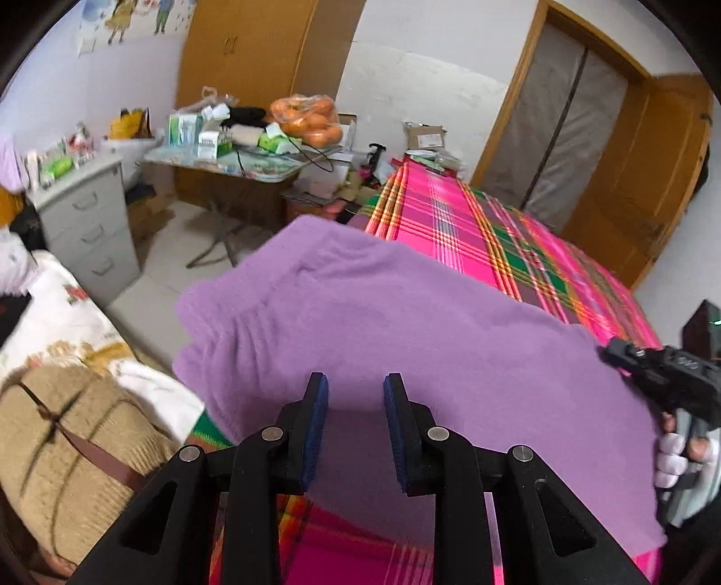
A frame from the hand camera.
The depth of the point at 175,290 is 39 in.
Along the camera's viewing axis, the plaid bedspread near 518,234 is 16 in out.
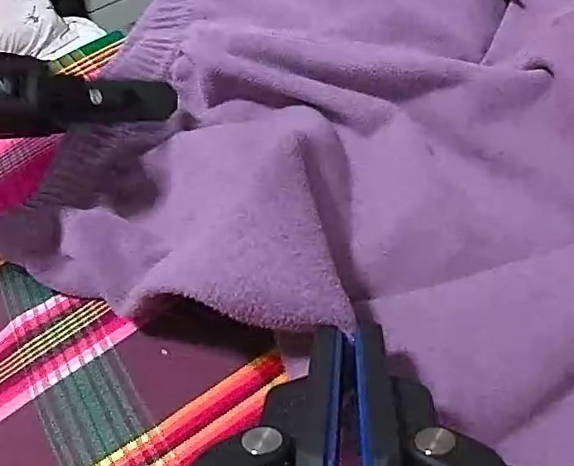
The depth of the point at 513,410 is 5 in.
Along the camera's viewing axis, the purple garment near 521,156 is 7 in out.
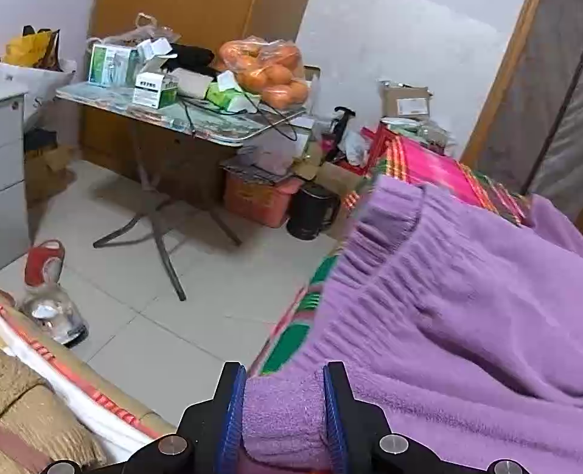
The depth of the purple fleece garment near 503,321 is 6 in.
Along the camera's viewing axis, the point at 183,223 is 58 in out.
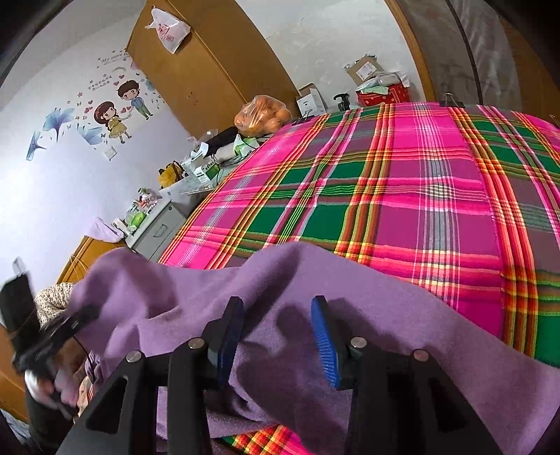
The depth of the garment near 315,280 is 6 in.
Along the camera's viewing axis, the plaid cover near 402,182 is 7 in out.
